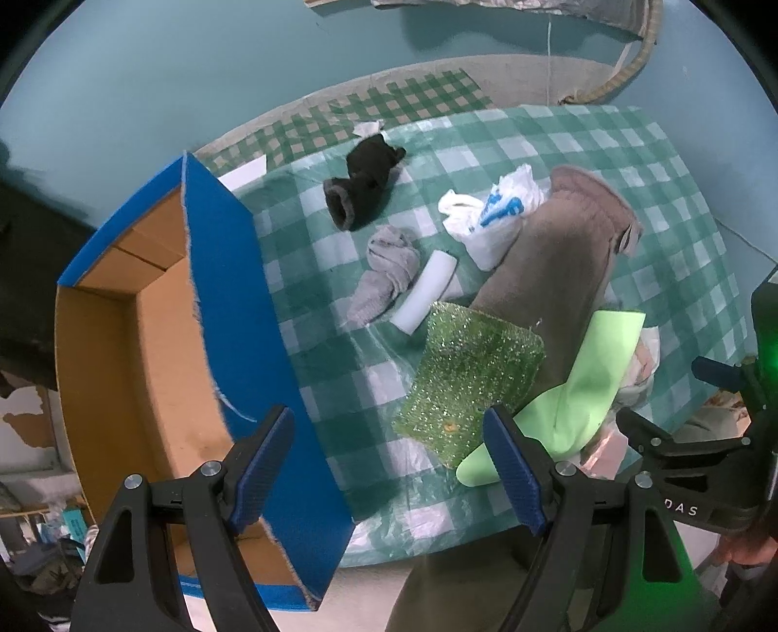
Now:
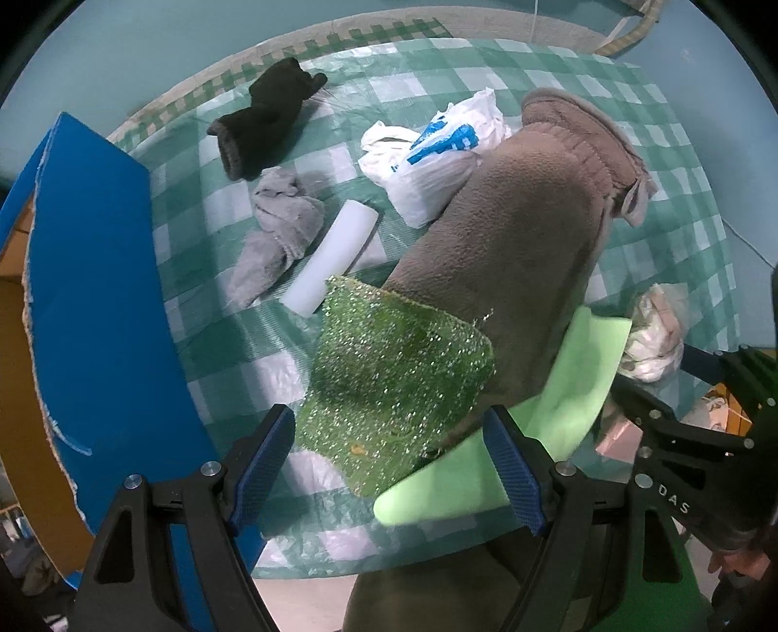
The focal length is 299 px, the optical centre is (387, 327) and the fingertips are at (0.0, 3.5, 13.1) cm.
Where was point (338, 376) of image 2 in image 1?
[441, 370]
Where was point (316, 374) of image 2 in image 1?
[422, 372]
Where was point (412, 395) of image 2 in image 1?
[492, 379]
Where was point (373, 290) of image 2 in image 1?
[467, 310]
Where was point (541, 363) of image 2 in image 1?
[570, 359]
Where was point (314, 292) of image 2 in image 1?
[415, 316]
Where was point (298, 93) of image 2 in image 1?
[388, 164]
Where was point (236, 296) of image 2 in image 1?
[355, 318]
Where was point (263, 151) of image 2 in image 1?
[366, 209]
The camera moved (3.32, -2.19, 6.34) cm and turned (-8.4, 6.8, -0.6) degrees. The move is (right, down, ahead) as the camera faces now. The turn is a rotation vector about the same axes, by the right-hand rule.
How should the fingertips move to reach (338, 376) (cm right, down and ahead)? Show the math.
In image 1: (441, 370)
Lens distortion: small
Without the rotation = (441, 370) rotated by (8.4, -6.8, 0.6) degrees = (404, 326)
Disparity in x = 404 - 338 = 66 px
Pixels from centre = 404 - 387 = 17 px
Depth = (focal length * move right - pixels from centre * move ahead) / disparity = (299 * 3.32 - 17 * 6.34) / 66 = (992.68 - 107.78) / 66 = 884.9 / 66 = 13.4 cm
Right of the camera = (x - centre x) * depth / focal length = (338 - 387) * 13.4 / 299 = -2.2 cm
Down from the camera = (y - centre y) * depth / focal length = (376 - 327) * 13.4 / 299 = 2.2 cm
From the fingertips = (right, down, depth) - fingertips = (-2.2, 2.2, 13.4) - (0.0, 3.5, 13.1) = (-2.2, -1.3, 0.3) cm
Between the fingers? maybe
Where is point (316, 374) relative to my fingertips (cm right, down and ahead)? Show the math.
In image 1: (422, 372)
Lens distortion: small
Without the rotation = (422, 372) rotated by (8.4, -6.8, 0.6) degrees = (386, 328)
Disparity in x = 386 - 316 = 70 px
Pixels from centre = 386 - 387 = -1 px
Depth = (focal length * move right - pixels from centre * move ahead) / disparity = (299 * 3.32 - (-1) * 6.34) / 70 = (992.68 - (-6.34)) / 70 = 999.02 / 70 = 14.3 cm
Right of the camera = (x - centre x) * depth / focal length = (316 - 387) * 14.3 / 299 = -3.4 cm
Down from the camera = (y - centre y) * depth / focal length = (374 - 327) * 14.3 / 299 = 2.2 cm
From the fingertips = (right, down, depth) - fingertips = (-3.4, 2.2, 14.3) - (0.0, 3.5, 13.1) = (-3.4, -1.3, 1.2) cm
Between the fingers? no
